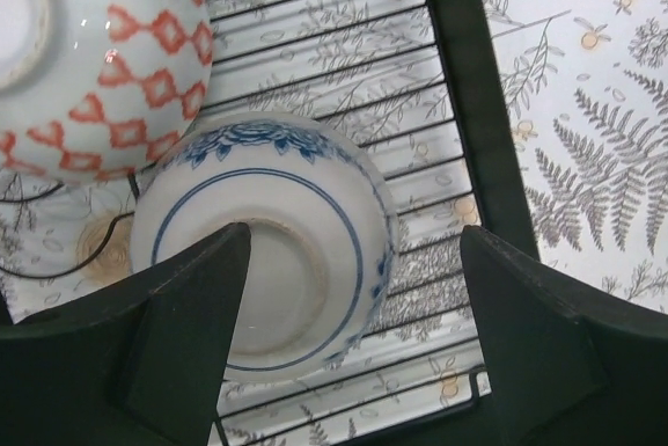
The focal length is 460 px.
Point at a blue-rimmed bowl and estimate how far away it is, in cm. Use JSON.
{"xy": [278, 173], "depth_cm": 14.5}
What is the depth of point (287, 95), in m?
0.224
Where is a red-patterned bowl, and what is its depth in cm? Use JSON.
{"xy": [105, 36], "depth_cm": 14.8}
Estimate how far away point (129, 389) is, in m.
0.075
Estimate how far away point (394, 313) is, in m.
0.241
